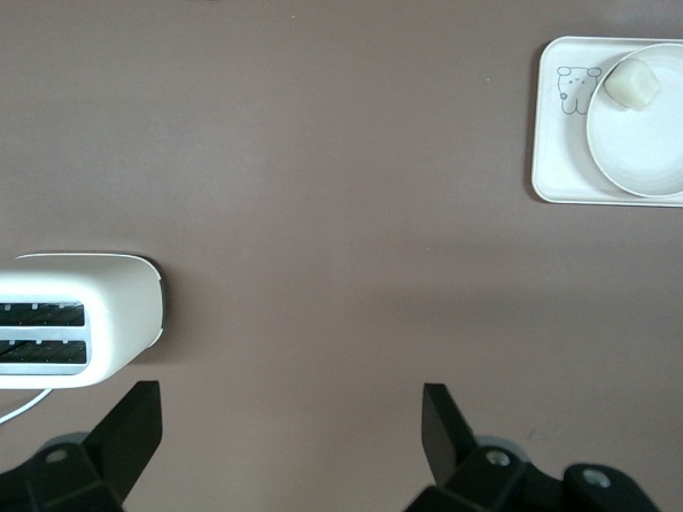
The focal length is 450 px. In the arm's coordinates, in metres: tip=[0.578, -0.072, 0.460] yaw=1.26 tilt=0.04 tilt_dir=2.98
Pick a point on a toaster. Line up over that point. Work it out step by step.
Toaster: pixel (57, 320)
Where the gripper would land: (314, 268)
Gap right in the image ≈ -0.290 m
Gap up in the image ≈ -0.042 m
Image right, in the arm's axes = (cos(yaw), sin(yaw)) = (cos(1.26), sin(1.26)) = (0.306, 0.952)
Image up, in the arm's axes = (-sin(yaw), cos(yaw)) = (-0.952, 0.306)
Move = gap right × image right + gap up × image up = -0.290 × (0.306, 0.952) + (-0.042) × (-0.952, 0.306) = (-0.049, -0.289) m
Goal = tip + move = (0.578, -0.072) + (-0.049, -0.289) = (0.529, -0.361) m
Distance to move = √((-0.049)² + (-0.289)²) = 0.293 m
Lined up to begin with (within 0.02 m)? 0.293 ≥ 0.02, so no
